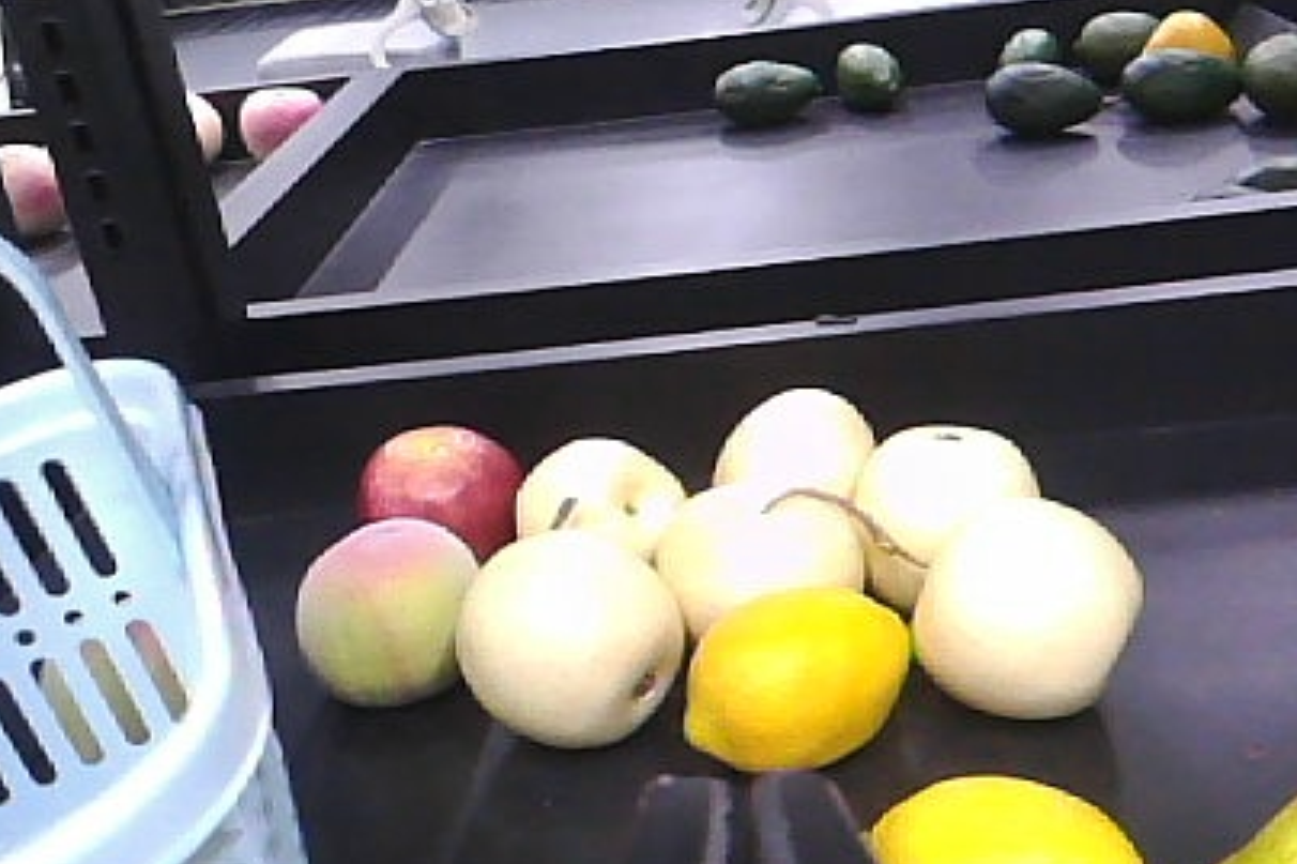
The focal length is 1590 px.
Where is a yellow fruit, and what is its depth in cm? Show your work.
Pixel: (794, 676)
Endpoints: (688, 680), (903, 680)
Apparent size = 903 - 688 = 215 px
True size ≈ 7.9 cm
Distance = focal length · true size / apparent size = 1590 · 7.9 / 215 = 58.4 cm
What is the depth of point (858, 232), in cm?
116.0
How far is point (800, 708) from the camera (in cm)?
55.9
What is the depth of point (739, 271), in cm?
89.6
